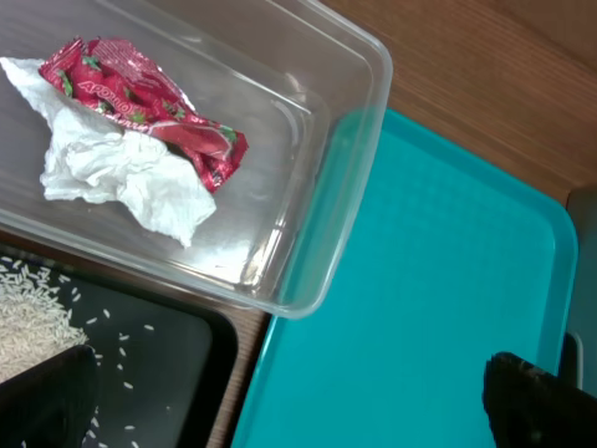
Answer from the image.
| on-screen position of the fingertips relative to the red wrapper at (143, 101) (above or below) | below |
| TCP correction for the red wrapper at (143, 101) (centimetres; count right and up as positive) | (-9.8, +2.9) |
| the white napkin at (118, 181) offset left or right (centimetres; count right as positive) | -11.3 |
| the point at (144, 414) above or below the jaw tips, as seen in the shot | below |
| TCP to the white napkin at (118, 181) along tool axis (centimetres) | 17.7 |
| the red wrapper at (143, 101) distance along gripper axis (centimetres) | 20.2 |
